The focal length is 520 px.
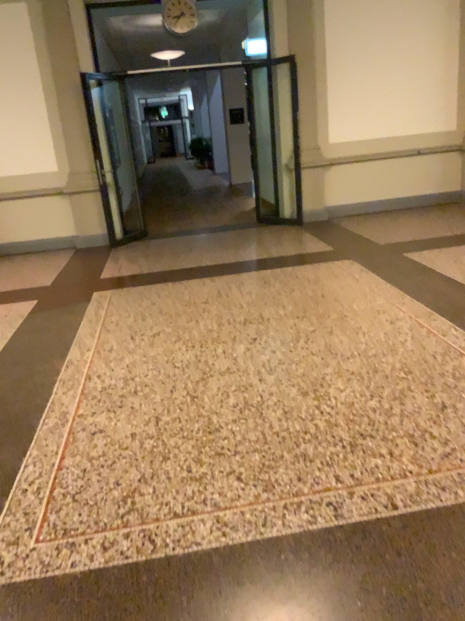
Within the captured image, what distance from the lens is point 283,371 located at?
3191mm

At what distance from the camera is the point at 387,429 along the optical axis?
8.16ft

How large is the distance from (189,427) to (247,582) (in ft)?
3.39

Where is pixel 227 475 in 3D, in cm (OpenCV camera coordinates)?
(-2, 75, 228)

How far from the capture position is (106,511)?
2123mm

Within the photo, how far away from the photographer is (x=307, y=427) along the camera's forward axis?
8.44ft

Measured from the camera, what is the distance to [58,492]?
7.44 ft

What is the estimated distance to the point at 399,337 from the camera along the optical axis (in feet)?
11.6

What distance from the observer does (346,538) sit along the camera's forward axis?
6.14ft

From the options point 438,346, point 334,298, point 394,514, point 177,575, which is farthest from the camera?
point 334,298

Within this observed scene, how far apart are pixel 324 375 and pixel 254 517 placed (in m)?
1.23

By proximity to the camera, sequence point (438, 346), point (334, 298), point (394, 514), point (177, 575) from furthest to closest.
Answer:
1. point (334, 298)
2. point (438, 346)
3. point (394, 514)
4. point (177, 575)

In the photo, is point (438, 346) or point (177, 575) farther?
point (438, 346)

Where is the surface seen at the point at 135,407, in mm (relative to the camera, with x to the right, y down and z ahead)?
(-541, 586, 2930)

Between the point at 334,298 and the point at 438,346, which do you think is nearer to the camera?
the point at 438,346

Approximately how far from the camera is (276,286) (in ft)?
15.8

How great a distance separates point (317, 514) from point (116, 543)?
77 cm

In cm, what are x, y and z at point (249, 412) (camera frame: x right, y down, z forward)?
(10, 58, 276)

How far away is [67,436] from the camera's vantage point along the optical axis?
270 centimetres

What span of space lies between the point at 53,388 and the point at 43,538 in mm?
1386

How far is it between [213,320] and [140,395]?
1208mm

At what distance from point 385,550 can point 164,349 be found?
2193 millimetres
